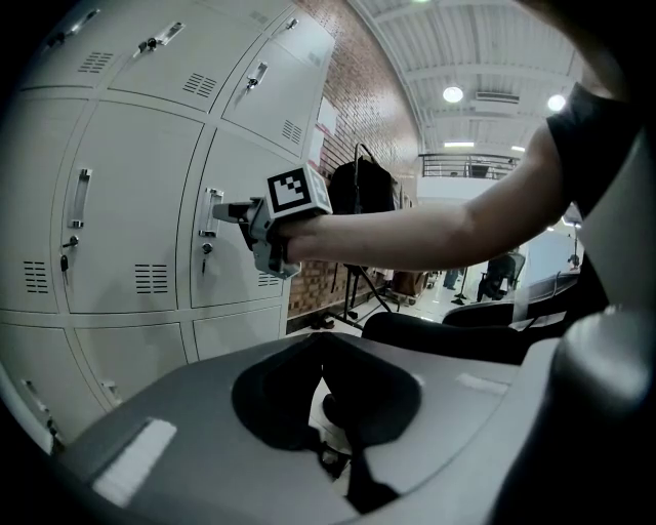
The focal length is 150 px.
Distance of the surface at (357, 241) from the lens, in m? around 0.182 m
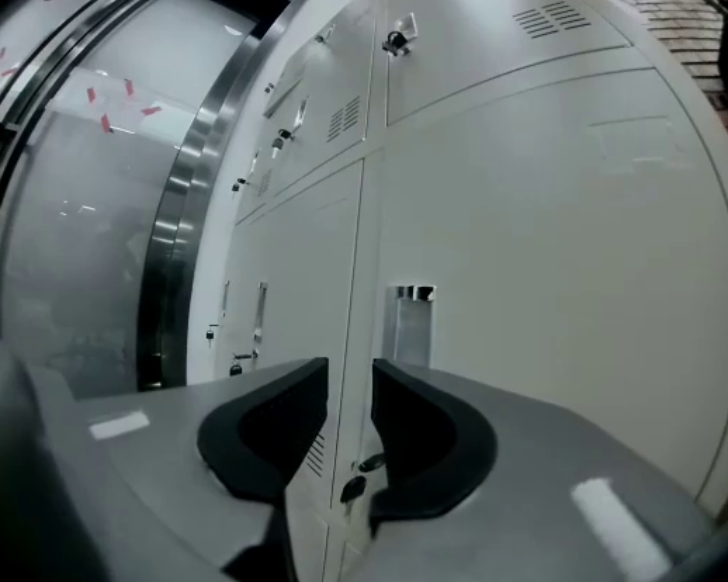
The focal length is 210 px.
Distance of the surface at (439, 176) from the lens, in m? around 0.162 m
